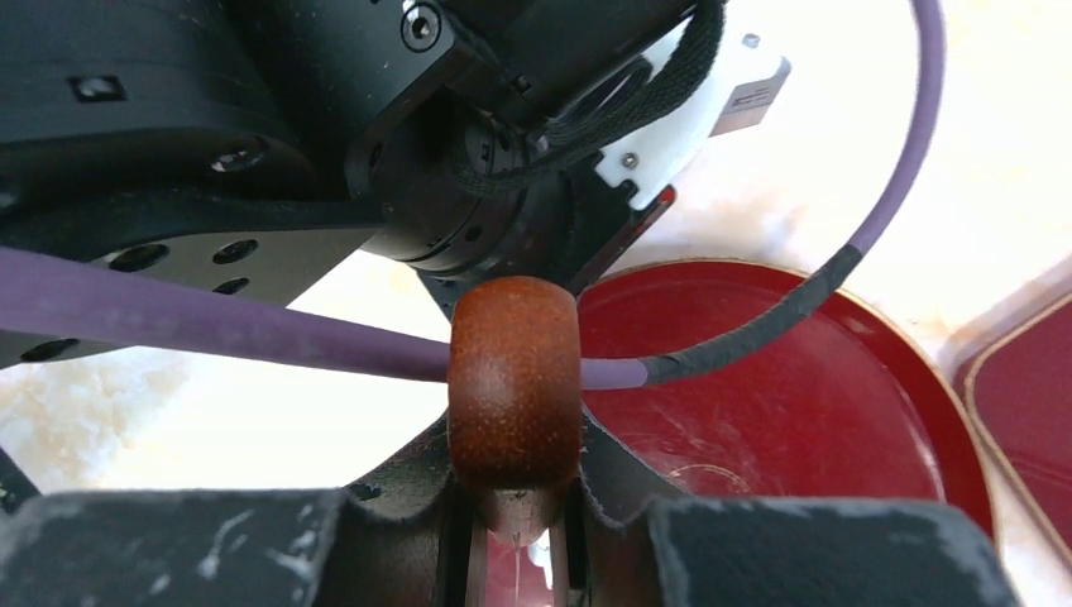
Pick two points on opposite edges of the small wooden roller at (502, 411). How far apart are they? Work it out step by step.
Actual size ≈ 1.7 cm
Edges: (448, 411), (580, 411)
Size in pixels = 580 − 448 = 132 px
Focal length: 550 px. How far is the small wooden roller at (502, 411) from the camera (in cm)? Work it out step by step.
Depth = focal length × actual size / size in pixels = 550 × 1.7 / 132 = 7.1 cm
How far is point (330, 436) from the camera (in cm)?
31.5
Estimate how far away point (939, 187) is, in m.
0.323
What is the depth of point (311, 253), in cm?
9.5
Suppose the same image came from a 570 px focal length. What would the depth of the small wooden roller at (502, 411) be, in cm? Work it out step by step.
Depth = focal length × actual size / size in pixels = 570 × 1.7 / 132 = 7.3 cm
